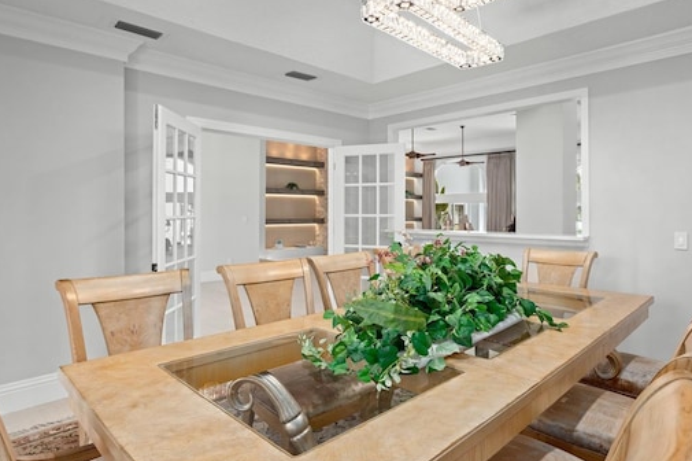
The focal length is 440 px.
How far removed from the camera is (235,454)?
2.79 feet

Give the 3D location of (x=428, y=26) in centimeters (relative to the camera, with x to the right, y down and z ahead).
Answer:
(72, -177, 372)

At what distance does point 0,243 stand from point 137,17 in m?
1.63

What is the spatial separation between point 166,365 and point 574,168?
4957mm

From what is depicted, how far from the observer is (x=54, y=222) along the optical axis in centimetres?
297

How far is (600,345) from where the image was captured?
1.53 meters

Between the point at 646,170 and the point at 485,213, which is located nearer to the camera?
the point at 646,170

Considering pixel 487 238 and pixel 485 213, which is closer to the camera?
pixel 487 238

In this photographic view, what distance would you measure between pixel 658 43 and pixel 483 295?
2673 millimetres

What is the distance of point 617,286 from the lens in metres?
3.19

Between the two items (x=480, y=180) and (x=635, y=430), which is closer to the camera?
(x=635, y=430)

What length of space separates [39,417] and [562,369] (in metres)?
2.97

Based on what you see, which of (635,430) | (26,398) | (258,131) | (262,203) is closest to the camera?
(635,430)

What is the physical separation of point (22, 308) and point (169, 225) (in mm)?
994

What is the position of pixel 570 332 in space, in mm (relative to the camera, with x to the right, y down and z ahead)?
(845, 382, 1606)

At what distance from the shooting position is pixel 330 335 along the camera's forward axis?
1.69 metres

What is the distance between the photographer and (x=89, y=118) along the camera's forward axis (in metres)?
3.07

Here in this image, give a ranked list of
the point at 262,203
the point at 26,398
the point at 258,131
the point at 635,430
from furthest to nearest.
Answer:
the point at 262,203, the point at 258,131, the point at 26,398, the point at 635,430

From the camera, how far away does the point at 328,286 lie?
2.39 m

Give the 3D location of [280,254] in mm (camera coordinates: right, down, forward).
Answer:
(-1158, 422, 7877)

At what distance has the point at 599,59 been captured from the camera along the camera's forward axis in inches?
126

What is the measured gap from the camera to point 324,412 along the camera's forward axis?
41.3 inches

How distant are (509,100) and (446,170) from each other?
25.1 ft
